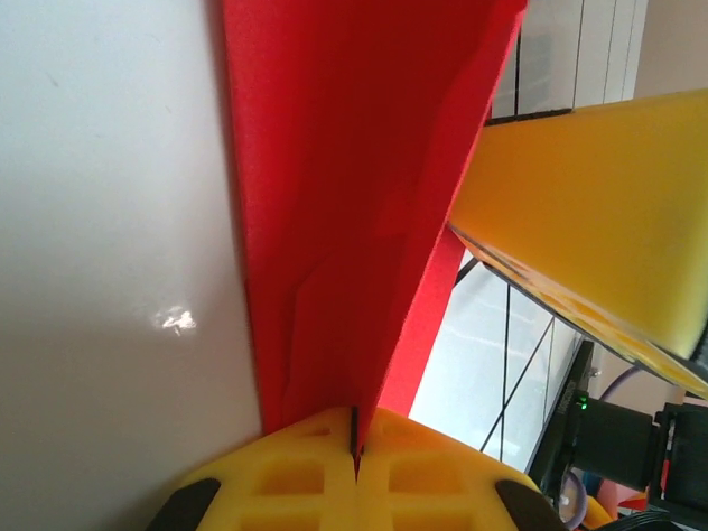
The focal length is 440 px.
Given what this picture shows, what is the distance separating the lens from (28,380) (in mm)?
48

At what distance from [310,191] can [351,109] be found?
0.01 metres

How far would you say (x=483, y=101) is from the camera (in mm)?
63

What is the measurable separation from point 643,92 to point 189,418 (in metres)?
0.60

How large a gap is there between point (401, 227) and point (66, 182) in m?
0.05

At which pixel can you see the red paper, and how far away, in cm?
(353,186), 7.7 cm

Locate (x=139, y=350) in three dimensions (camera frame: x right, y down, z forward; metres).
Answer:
(-0.028, 0.011, 0.058)

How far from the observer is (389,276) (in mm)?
77

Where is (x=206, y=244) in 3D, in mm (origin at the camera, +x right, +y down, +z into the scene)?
(-21, -3, 64)

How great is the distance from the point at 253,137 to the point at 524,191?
0.04 meters

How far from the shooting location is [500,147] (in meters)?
0.07

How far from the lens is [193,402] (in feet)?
0.22

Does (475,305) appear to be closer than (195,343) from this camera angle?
No

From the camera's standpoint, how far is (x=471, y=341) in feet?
0.54

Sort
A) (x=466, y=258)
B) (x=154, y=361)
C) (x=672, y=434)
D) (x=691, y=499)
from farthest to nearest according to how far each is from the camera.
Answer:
1. (x=672, y=434)
2. (x=691, y=499)
3. (x=466, y=258)
4. (x=154, y=361)

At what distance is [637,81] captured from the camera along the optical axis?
1.640 ft

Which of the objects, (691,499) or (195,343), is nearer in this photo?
(195,343)

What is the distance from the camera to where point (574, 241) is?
0.204 feet
